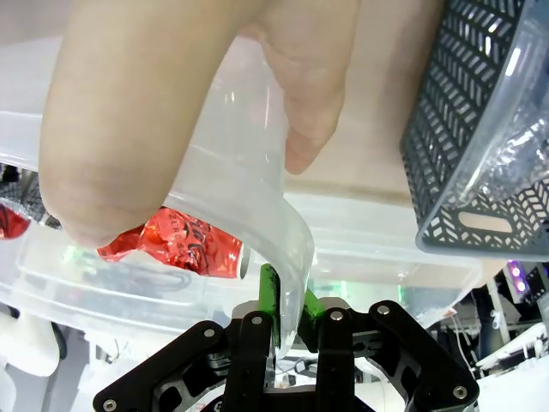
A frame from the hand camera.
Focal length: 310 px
Find the real distance, not the image one, between the point at (x=516, y=339) and the point at (x=312, y=183).
Answer: Approx. 1.493 meters.
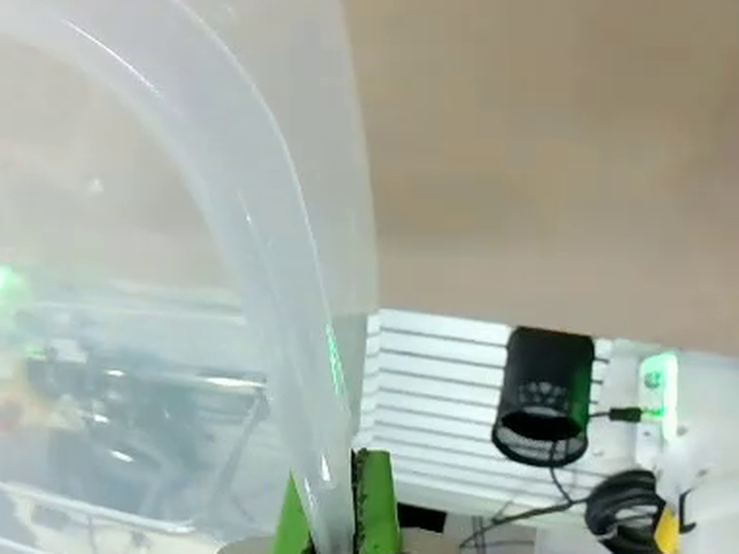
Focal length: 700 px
Find the real distance, not the image one, between the point at (x=413, y=504) and the point at (x=678, y=105).
Answer: Approx. 0.672 meters.
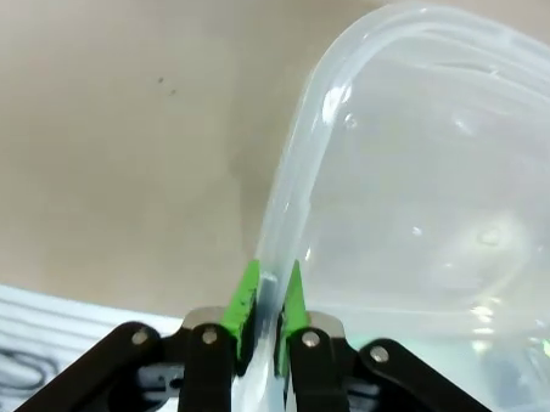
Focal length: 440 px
Find the real distance, not the image one, between the point at (x=23, y=135) and the point at (x=144, y=158).
Answer: Approx. 0.068 meters.
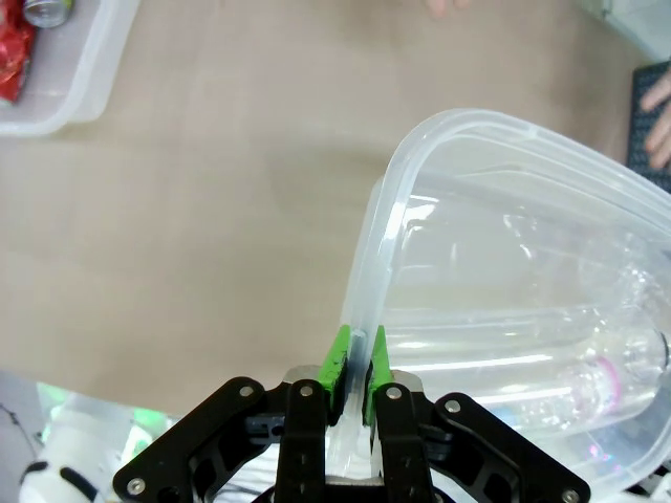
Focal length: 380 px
Find the real distance, not the image one, between the point at (x=289, y=236) and the point at (x=333, y=297).
Answer: Approx. 0.076 meters.
